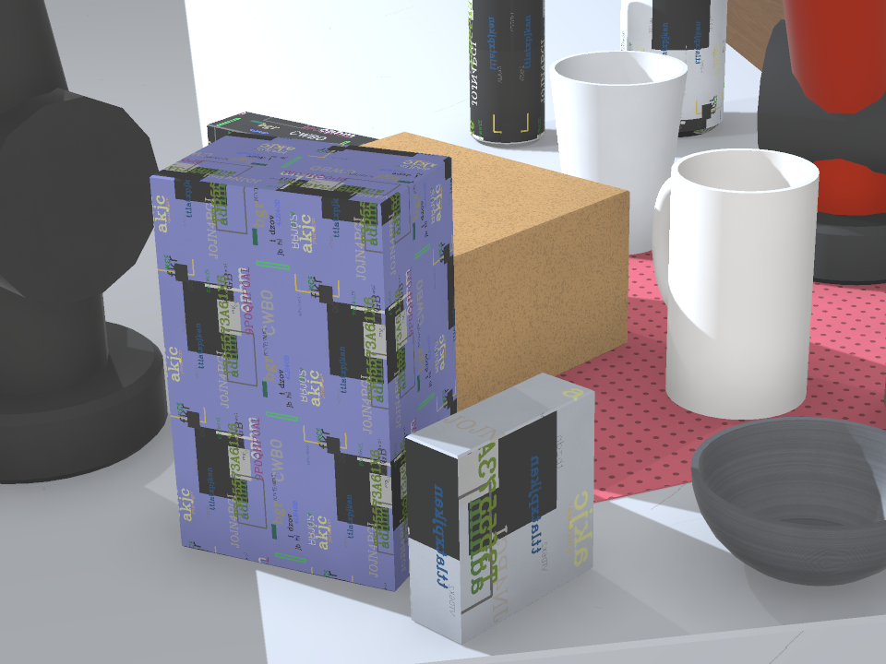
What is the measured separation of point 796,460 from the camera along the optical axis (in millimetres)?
802

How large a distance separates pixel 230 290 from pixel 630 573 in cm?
20.0

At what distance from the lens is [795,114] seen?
103.5 centimetres

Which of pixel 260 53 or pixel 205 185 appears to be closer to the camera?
pixel 205 185

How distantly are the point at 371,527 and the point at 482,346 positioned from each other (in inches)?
6.78

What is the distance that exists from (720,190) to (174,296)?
10.38 inches

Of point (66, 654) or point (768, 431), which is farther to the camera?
point (768, 431)

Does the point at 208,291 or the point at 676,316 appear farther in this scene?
the point at 676,316

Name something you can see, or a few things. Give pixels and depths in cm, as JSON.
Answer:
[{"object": "mug", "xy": [736, 279], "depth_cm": 86.6}]

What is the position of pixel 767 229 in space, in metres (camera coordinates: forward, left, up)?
(0.856, -0.149, 0.047)

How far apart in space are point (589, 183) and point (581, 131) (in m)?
0.120

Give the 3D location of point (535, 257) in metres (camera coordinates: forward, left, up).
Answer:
(0.907, -0.045, 0.036)

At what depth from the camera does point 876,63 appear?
0.992 m

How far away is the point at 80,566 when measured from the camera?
77.9 cm

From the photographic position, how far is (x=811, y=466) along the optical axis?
2.629ft

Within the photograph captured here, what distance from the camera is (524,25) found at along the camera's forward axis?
4.181ft

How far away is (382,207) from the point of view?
2.265ft

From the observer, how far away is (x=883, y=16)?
3.174 feet
